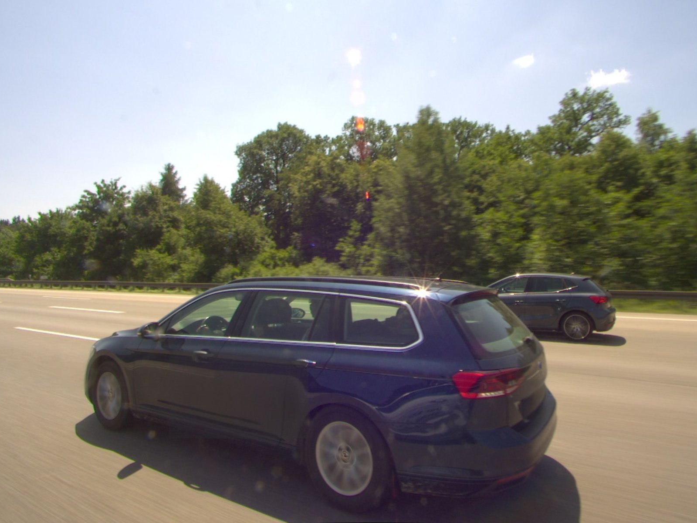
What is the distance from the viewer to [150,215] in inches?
1918

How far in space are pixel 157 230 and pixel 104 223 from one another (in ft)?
20.0

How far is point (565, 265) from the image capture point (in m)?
21.7

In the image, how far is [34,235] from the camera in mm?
56676

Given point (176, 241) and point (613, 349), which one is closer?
point (613, 349)

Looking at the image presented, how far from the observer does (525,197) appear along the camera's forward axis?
35.2 m

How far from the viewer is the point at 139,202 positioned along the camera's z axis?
4806 centimetres

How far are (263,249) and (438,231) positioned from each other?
20.4 metres

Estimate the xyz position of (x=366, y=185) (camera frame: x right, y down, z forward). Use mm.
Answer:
(1940, -7900, 46240)

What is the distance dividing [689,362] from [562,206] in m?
15.7

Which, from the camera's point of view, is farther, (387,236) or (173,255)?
(173,255)

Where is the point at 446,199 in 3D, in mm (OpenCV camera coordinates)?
(5943, -3566, 25592)

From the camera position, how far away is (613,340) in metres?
8.44

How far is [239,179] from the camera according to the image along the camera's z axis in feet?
194

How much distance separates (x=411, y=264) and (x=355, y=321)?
2407 cm

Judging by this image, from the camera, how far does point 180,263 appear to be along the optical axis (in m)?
41.6

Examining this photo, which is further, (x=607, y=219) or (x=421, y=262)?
(x=421, y=262)

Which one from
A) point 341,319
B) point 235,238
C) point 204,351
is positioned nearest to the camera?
point 341,319

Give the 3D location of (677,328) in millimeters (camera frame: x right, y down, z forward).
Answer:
(8927, 1740, 11116)

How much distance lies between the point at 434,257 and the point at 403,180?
16.9 ft

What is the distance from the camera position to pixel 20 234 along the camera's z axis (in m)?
59.5

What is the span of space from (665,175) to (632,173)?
2975 mm

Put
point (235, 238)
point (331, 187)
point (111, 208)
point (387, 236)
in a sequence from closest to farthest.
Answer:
point (387, 236) → point (235, 238) → point (331, 187) → point (111, 208)
